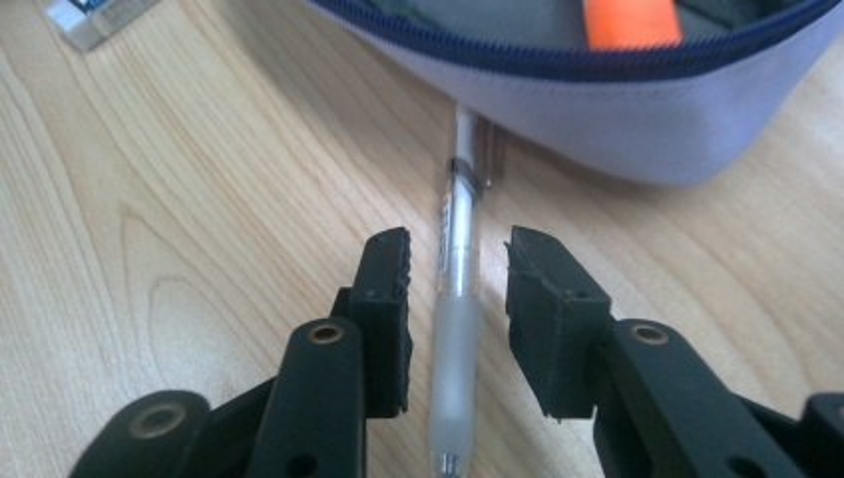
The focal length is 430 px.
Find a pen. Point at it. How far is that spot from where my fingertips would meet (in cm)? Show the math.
Where the fingertips would meet: at (455, 263), depth ≈ 11.2 cm
Pen: at (448, 425), depth ≈ 10.6 cm
Forward = object depth - fingertip depth = 10.6 - 11.2 = -0.6 cm
Right of the fingertips ≈ -0.2 cm
Down from the fingertips ≈ 3.9 cm
Total distance = √(forward² + right² + down²) = √((-0.6)² + (-0.2)² + 3.9²) = 4.0 cm
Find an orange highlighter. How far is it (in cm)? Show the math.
Pixel: (628, 24)
Opposite edges: (586, 24), (677, 24)
Size in pixels = 677 - 586 = 91 px
True size ≈ 2.6 cm
Distance from the camera = focal length × true size / size in pixels = 430 × 2.6 / 91 = 12.3 cm
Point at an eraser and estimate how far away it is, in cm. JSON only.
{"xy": [88, 20], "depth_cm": 16.3}
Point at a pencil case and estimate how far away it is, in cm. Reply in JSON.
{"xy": [651, 114], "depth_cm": 9.6}
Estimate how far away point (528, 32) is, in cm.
14.8
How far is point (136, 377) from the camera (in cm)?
12.4
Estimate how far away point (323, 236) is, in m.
0.135
